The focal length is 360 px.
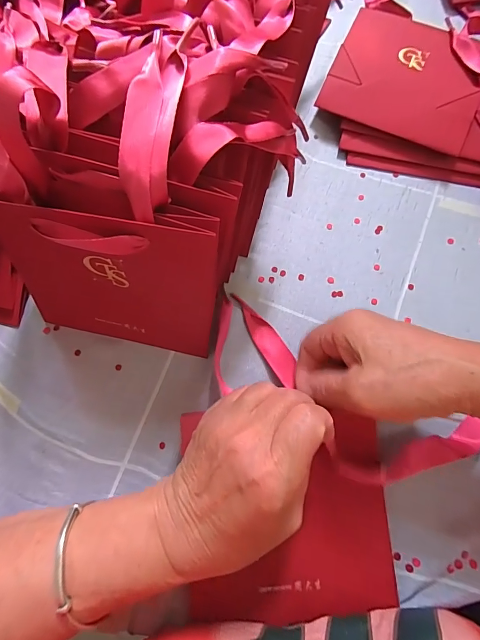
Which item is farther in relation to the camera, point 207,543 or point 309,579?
point 309,579

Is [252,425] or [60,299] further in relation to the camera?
[60,299]

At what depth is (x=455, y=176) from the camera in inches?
13.38

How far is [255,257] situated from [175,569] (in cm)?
22.5

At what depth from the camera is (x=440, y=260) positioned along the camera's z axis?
0.325 meters

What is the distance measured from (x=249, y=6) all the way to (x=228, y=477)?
30.6cm

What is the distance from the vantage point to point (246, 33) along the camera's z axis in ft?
0.745

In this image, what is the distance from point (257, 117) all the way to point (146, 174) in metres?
0.084

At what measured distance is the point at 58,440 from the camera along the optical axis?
0.275m

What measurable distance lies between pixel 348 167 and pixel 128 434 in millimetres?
310

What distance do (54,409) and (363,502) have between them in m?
0.238

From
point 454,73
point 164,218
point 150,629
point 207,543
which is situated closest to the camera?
point 164,218

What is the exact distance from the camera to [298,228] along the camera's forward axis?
32.4 centimetres

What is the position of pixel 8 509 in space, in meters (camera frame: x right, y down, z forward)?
(-0.167, 0.134, 0.263)

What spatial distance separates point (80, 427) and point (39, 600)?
0.106 m

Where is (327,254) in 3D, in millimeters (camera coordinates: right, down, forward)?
(77, -60, 319)

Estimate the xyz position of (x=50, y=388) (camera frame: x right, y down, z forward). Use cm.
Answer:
(-15.2, 5.3, 28.4)

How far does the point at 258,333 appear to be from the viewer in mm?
295

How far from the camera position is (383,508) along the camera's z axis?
26.5 cm

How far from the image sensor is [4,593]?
199mm

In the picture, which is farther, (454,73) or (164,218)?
(454,73)

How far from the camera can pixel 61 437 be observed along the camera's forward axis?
27.6 centimetres

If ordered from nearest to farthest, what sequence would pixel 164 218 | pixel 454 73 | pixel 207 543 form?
pixel 164 218 → pixel 207 543 → pixel 454 73
